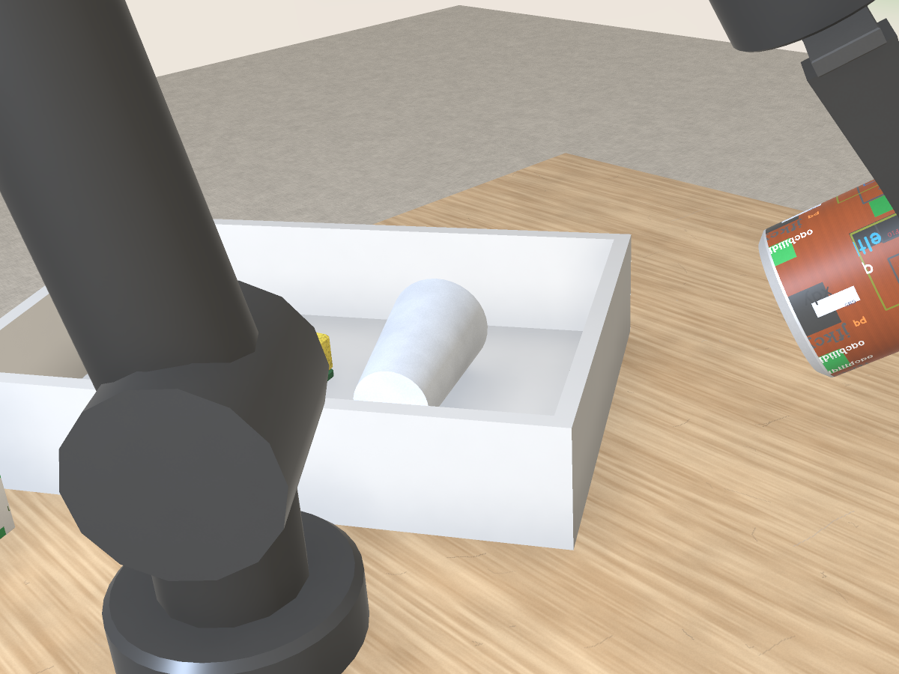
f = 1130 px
Tell me the distance from the viewpoint to point (246, 120). Roughly is fine.

Roughly 4.75 meters.

Who is nearer to the camera, the cup at (424, 345) or point (404, 62)?

The cup at (424, 345), it seems.

Find the real distance, not the image one, between point (246, 120) and the cup at (424, 345). Roughly is fine.

Roughly 4.25 meters in a straight line.

Which is the far one, point (717, 612) or point (52, 8)?

Farther: point (717, 612)

distance from point (340, 490) to point (602, 450)? Roughly is fine.

approx 0.16 meters

Find the depth of point (340, 490). Roughly is fine.

I'd estimate 0.62 meters.

